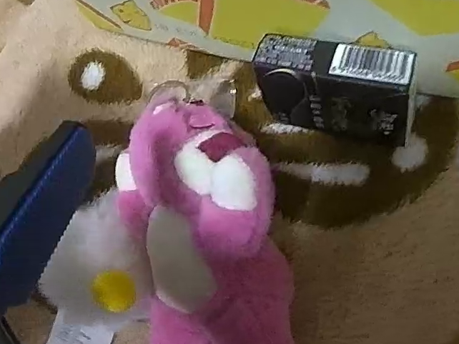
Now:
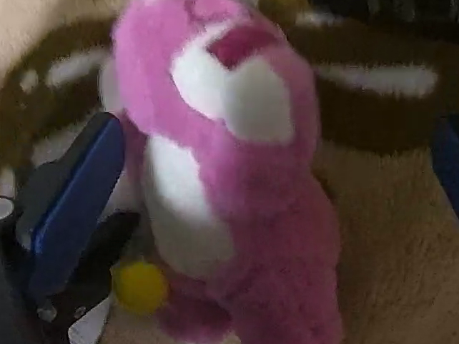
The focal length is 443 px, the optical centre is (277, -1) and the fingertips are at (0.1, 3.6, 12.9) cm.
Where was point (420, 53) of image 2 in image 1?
[355, 153]
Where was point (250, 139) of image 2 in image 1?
[225, 206]
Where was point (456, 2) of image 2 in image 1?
[376, 117]
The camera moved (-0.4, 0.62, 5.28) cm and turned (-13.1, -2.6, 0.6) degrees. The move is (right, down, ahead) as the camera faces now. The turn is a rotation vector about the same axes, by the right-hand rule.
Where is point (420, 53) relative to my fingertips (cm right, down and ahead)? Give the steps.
Match in image 1: (355, 153)
Lens distortion: large, but it has little effect on this depth
Without the rotation = (355, 153) rotated by (13.1, 2.6, -0.6) degrees = (373, 46)
Disparity in x = 373 - 420 = -47 px
Pixels from centre = 373 - 277 = 96 px
Depth = (focal length * move right - pixels from centre * move ahead) / disparity = (443 * (-0.4) - 96 * 5.28) / (-47) = (-177.2 - 506.88) / (-47) = -684.08 / (-47) = 14.6 cm
Right of the camera ~ 4.9 cm
Down from the camera ~ 1.9 cm
Offset = (right, down, depth) - fingertips = (4.9, 1.9, 14.6) - (0.1, 3.6, 12.9) = (4.8, -1.7, 1.7) cm
Between the fingers? no
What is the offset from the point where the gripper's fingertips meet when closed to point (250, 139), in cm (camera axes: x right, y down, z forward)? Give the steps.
Match in image 1: (225, 206)
Lens distortion: too large to triangulate
Estimated depth ~ 9.0 cm
Right of the camera ~ -0.6 cm
Down from the camera ~ 3.0 cm
Offset = (right, down, depth) - fingertips = (-0.6, 3.0, 9.0) - (0.1, 3.6, 12.9) = (-0.7, -0.6, -3.9) cm
Between the fingers? maybe
